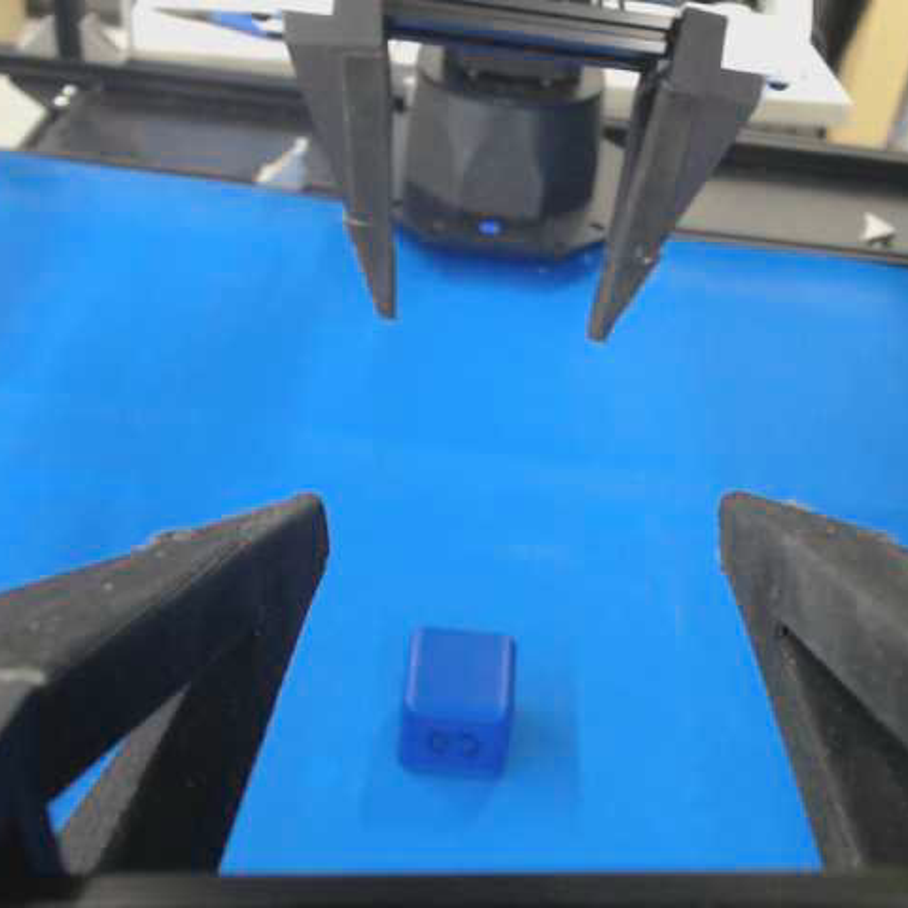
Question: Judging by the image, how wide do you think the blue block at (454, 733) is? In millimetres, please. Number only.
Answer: 39

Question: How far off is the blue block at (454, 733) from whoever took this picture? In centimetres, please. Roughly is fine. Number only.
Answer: 44

